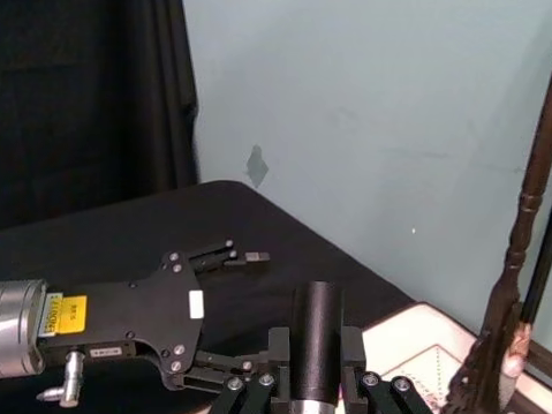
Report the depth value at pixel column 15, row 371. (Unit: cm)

26.5

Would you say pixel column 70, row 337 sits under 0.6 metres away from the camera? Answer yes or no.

Yes.

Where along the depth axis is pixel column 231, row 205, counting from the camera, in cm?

71.3

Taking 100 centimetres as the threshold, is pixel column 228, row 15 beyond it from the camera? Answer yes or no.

No.

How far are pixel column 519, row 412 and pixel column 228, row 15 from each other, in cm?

64.9

